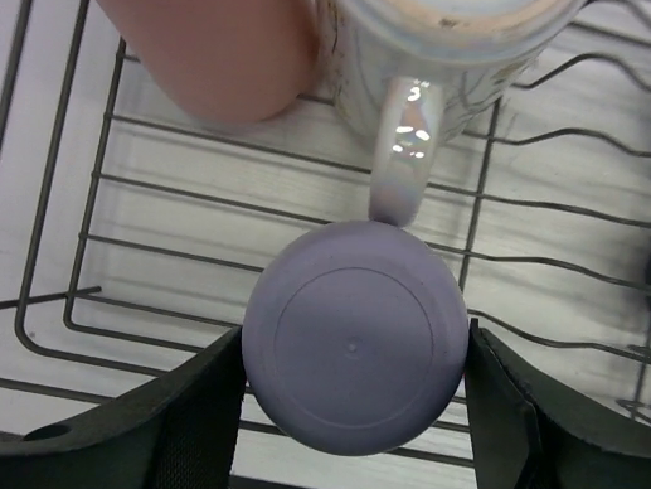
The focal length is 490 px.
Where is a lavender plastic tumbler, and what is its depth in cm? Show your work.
Position in the image: (354, 342)
Edge pixels: (355, 222), (355, 454)
Size in pixels = 454 - 222 = 232 px
Real size ~ 6.0 cm
Depth = focal length * real size / size in pixels = 490 * 6.0 / 232 = 12.7 cm
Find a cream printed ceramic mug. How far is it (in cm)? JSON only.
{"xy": [423, 48], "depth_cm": 13.3}
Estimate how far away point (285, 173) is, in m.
0.27
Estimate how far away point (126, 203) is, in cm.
26.0
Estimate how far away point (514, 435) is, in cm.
9.3
